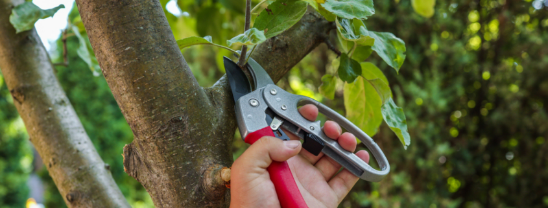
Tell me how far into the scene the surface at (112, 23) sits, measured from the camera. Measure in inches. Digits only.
9.6
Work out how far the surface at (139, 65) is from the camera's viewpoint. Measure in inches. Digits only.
9.6
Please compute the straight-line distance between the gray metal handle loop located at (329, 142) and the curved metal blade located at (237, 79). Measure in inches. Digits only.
3.8
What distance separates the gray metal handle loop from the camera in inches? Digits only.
12.6
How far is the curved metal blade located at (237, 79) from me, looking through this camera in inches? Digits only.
12.0
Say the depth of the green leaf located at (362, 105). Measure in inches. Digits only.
14.4
